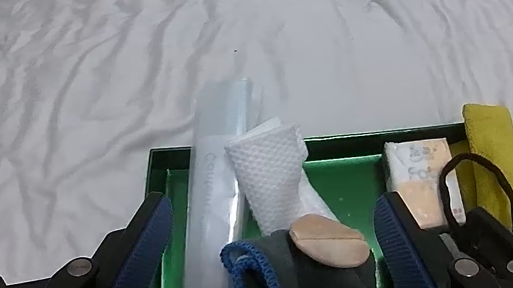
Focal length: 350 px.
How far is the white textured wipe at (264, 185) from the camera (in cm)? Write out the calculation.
Real size ≈ 4.5 cm
Edges: (243, 195), (304, 169)
Size in the image = √((304 - 243)² + (195 - 169)²) = 66 px
Depth = focal length · real size / size in the image = 350 · 4.5 / 66 = 23.9 cm
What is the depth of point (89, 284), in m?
0.072
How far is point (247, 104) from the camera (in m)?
0.256
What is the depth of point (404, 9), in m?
0.373
